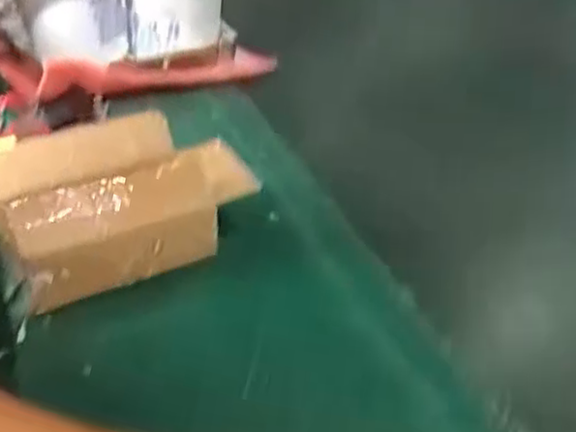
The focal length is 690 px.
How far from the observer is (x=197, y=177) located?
20.82 inches

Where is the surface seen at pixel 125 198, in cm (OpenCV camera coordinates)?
(-11.8, -1.3, 51.0)

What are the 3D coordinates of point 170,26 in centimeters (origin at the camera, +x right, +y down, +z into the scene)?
(-13.5, -21.9, 80.8)

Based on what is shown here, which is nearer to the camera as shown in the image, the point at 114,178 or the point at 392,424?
the point at 392,424

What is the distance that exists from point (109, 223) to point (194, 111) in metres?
0.314

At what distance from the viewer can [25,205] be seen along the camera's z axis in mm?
481

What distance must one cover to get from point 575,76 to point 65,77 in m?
0.638

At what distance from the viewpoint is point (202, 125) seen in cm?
77.2

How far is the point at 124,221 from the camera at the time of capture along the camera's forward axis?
0.497 metres

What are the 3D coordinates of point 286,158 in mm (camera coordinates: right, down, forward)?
(-2, -63, 752)

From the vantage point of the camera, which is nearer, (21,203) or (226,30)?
(21,203)

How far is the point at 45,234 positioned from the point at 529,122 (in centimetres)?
73.6

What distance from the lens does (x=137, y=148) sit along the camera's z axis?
538 mm

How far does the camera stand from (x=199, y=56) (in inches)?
32.62

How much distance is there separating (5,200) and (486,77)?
2.131 ft

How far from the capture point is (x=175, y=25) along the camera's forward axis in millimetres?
806

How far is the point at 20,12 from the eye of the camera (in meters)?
0.767

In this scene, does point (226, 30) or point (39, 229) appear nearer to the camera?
point (39, 229)

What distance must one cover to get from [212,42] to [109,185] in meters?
0.373

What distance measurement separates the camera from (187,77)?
2.641 ft

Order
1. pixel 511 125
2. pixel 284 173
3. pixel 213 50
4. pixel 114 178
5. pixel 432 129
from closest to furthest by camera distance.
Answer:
pixel 114 178 < pixel 284 173 < pixel 213 50 < pixel 511 125 < pixel 432 129

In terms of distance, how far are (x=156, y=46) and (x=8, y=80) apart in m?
0.179

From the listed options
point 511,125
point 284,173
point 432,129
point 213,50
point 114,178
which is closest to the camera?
point 114,178
